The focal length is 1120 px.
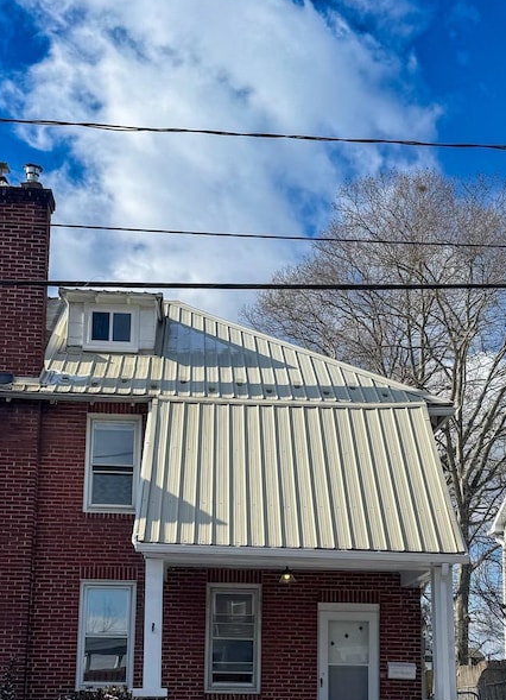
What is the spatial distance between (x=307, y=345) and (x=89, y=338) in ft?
48.8

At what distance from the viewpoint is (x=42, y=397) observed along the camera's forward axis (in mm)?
16860

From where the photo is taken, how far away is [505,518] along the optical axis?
29.6 m

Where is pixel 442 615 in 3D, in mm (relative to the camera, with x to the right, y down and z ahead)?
(2577, 3604, 15256)

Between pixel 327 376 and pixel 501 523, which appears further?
pixel 501 523

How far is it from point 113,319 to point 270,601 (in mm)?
5364

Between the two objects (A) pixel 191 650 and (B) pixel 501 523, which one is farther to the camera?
(B) pixel 501 523

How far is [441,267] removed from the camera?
3051 centimetres

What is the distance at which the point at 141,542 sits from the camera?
14.7 m

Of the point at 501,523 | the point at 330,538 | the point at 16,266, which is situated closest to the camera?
the point at 330,538

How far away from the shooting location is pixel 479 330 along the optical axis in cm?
3028

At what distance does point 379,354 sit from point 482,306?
10.5 feet

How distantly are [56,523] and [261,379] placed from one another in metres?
4.02

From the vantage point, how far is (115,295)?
18.5 m

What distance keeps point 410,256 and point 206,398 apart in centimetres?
1422

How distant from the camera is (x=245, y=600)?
16.9m

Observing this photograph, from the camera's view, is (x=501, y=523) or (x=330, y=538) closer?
(x=330, y=538)

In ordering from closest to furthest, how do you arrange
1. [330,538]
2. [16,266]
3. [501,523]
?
[330,538] < [16,266] < [501,523]

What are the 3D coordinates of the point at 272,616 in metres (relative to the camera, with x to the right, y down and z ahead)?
(0.29, 3.97, 16.68)

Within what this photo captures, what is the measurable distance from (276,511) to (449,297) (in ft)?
53.1

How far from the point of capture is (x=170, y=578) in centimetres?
1665

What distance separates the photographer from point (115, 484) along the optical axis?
17.2 metres

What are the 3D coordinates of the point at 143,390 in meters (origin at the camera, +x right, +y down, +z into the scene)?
(-1.69, 0.62, 17.24)
